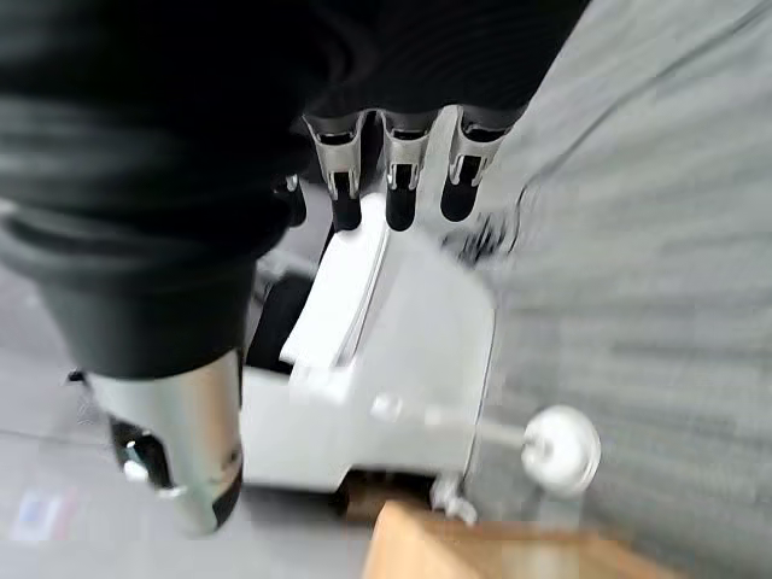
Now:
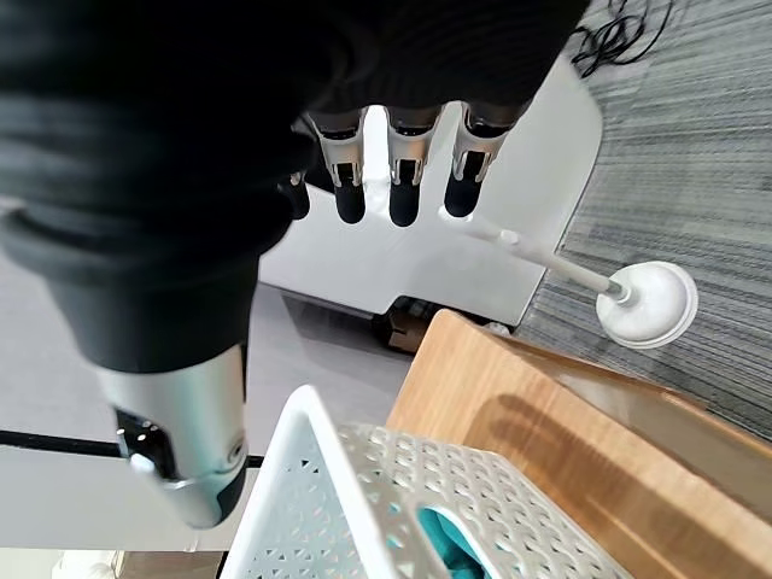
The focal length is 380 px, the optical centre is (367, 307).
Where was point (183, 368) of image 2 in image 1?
on the gripper
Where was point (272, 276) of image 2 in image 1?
hidden
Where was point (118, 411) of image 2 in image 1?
on the gripper
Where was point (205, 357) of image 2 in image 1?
on the gripper
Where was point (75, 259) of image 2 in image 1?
on the gripper
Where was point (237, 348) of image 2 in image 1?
on the gripper
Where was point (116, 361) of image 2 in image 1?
on the gripper
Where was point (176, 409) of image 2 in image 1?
on the gripper
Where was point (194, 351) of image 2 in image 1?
on the gripper
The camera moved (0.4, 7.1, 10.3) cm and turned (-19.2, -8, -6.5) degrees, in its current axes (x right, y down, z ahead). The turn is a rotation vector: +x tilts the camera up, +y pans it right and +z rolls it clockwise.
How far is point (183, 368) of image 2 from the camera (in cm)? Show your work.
Match in image 1: it moves with the camera, so can't triangulate
Estimated depth: about 6.3 cm
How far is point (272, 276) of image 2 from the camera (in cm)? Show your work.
Match in image 1: hidden, so can't triangulate
Estimated depth: about 51.2 cm
